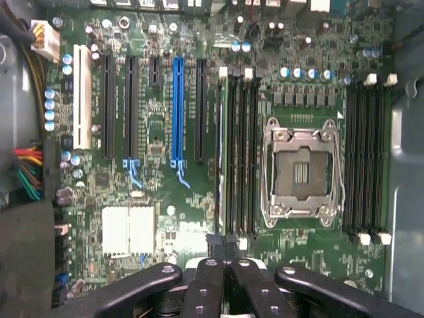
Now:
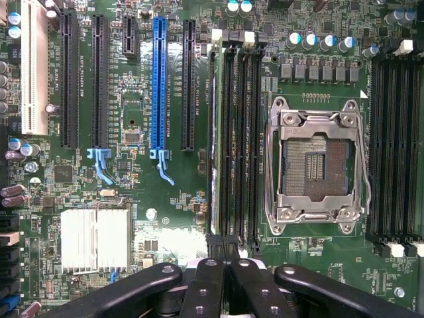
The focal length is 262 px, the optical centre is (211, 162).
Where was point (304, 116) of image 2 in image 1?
[292, 133]
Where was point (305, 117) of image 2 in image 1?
[293, 134]
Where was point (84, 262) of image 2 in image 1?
[119, 248]
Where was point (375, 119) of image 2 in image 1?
[349, 135]
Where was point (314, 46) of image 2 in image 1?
[300, 78]
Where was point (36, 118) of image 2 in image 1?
[83, 136]
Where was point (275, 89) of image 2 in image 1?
[269, 111]
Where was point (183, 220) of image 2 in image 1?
[196, 215]
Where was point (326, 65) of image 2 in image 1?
[309, 93]
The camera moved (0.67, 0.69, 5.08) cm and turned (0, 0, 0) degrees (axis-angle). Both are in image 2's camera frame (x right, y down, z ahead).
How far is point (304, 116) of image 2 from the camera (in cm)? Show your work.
Same point in image 1: (292, 133)
Lens distortion: small
Corrected for the turn = (292, 133) rotated by (0, 0, 0) degrees = (292, 133)
Disparity in y = 133 - 116 = 17 px
Pixels from centre = 133 - 162 = -29 px
Depth = (focal length · move down - pixels from centre · move ahead) / disparity = (262 · 0.69 - (-29) · 5.08) / 17 = (180.78 - (-147.32)) / 17 = 328.1 / 17 = 19.3 cm
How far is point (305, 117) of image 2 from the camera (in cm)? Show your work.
Same point in image 1: (293, 134)
Lens distortion: small
Corrected for the turn = (293, 134) rotated by (0, 0, 0) degrees = (293, 134)
Disparity in y = 134 - 117 = 17 px
Pixels from centre = 134 - 162 = -28 px
Depth = (focal length · move down - pixels from centre · move ahead) / disparity = (262 · 0.69 - (-28) · 5.08) / 17 = (180.78 - (-142.24)) / 17 = 323.02 / 17 = 19.0 cm
